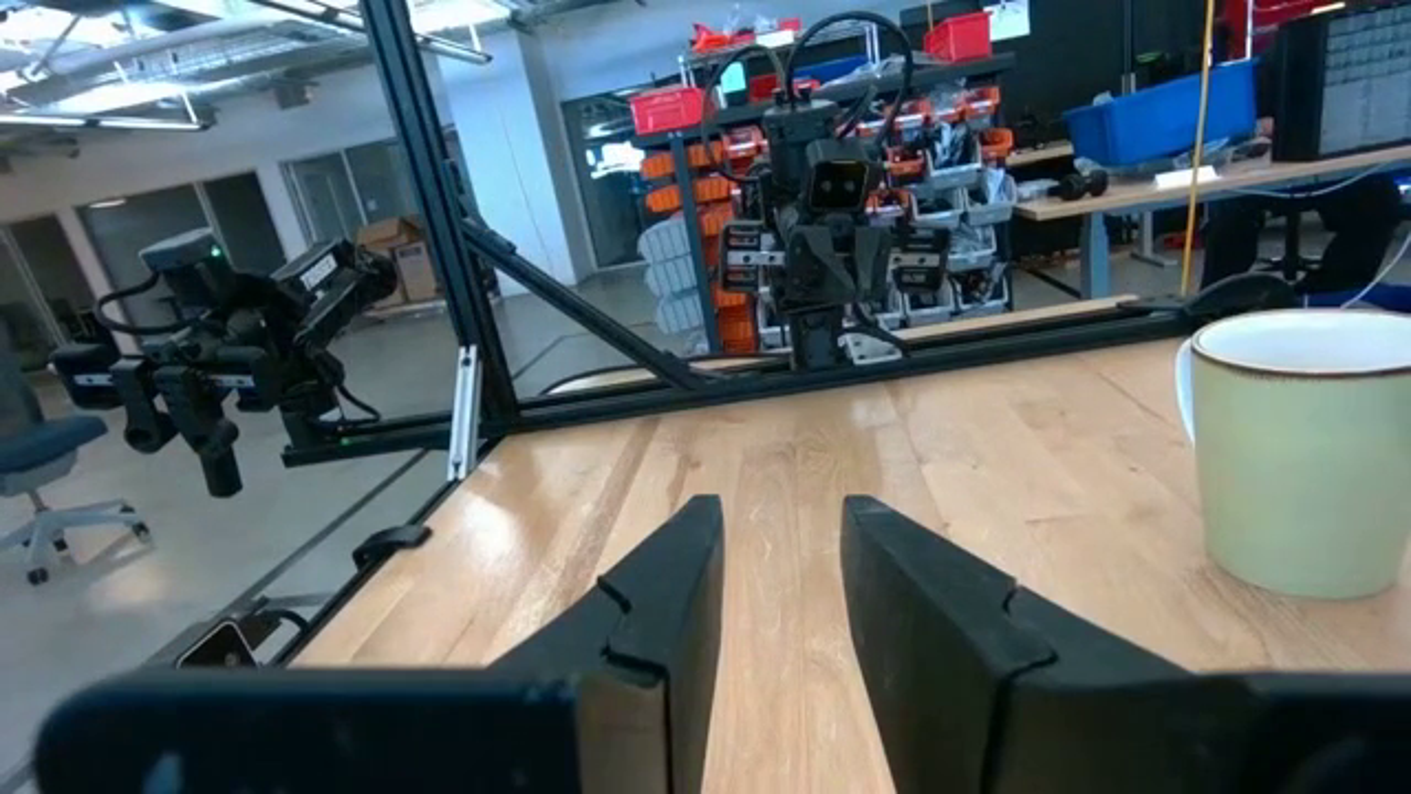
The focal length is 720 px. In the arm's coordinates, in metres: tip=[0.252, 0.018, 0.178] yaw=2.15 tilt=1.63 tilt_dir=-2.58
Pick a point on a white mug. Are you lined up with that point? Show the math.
White mug: pixel (1315, 442)
Where the gripper would land if it went straight down: below the picture
Error right in the picture ≈ 0.236 m
Error up in the picture ≈ 0.187 m
Picture right, in the arm's axes = (cos(yaw), sin(yaw)) = (cos(2.15), sin(2.15)) = (-0.547, 0.837)
Picture up, in the arm's axes = (-sin(yaw), cos(yaw)) = (-0.837, -0.547)
Move = error right × picture right + error up × picture up = 0.236 × (-0.547, 0.837) + 0.187 × (-0.837, -0.547) = (-0.286, 0.095) m
Target = tip + move = (0.252, 0.018) + (-0.286, 0.095) = (-0.034, 0.113) m
Distance to move = √((-0.286)² + 0.095²) = 0.301 m
Lined up (within 0.02 m)? 0.301 ≥ 0.02, so no
